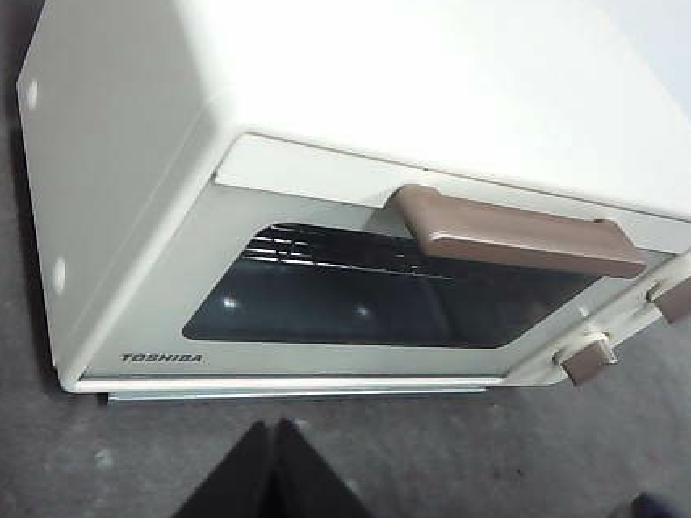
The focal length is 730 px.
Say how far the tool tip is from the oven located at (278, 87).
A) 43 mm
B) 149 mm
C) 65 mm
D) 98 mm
B
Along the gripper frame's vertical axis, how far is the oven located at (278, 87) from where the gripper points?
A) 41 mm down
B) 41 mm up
B
